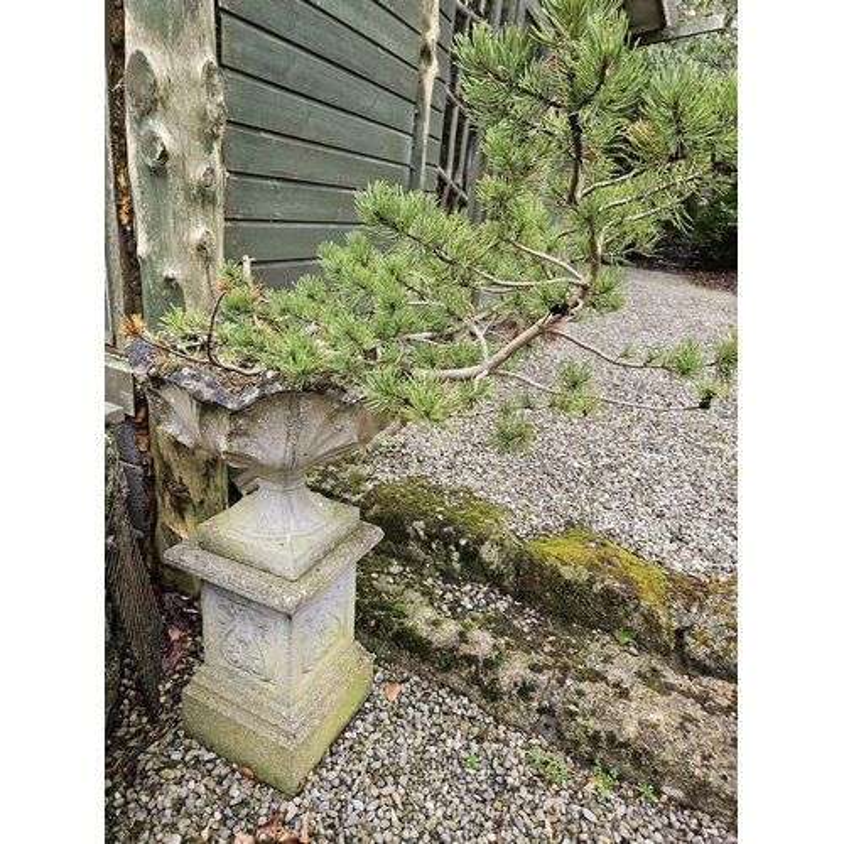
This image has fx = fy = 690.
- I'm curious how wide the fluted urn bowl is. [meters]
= 0.49
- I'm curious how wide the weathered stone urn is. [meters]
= 0.41
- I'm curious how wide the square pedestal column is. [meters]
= 0.34
